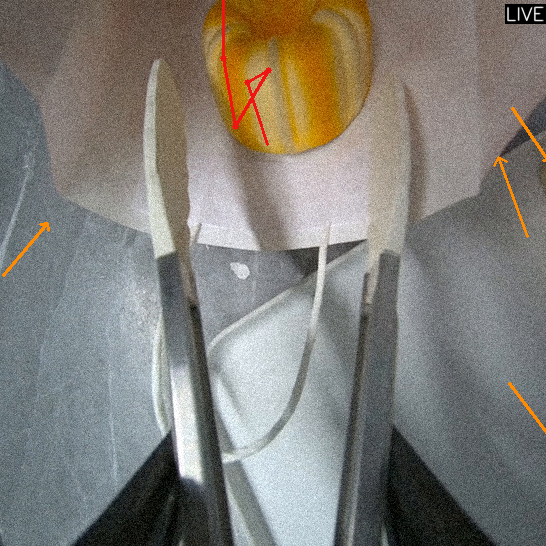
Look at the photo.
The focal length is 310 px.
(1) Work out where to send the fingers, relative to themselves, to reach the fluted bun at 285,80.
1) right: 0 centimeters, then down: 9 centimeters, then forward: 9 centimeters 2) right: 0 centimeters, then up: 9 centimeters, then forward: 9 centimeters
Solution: 2
